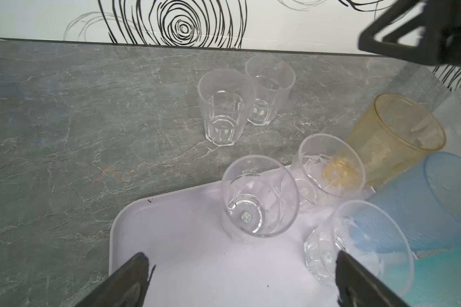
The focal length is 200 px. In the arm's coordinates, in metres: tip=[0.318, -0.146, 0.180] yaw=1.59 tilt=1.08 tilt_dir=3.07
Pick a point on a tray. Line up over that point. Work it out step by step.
Tray: at (219, 280)
Where the gripper would land: (216, 283)
Gap right in the image: about 0.004 m
Gap up in the image: about 0.003 m
Image right, in the arm's axes = (cos(yaw), sin(yaw)) = (cos(1.59), sin(1.59)) = (-0.019, 1.000)
Image up, in the arm's axes = (-sin(yaw), cos(yaw)) = (-1.000, -0.019)
Move = gap right * image right + gap up * image up = 0.004 * (-0.019, 1.000) + 0.003 * (-1.000, -0.019) = (-0.003, 0.004) m
Target = tip + move = (0.318, -0.146) + (-0.003, 0.004) = (0.315, -0.142) m
Distance to move = sqrt((-0.003)^2 + 0.004^2) = 0.005 m
Lined up already (within 0.02 m)? 0.005 < 0.02, so yes
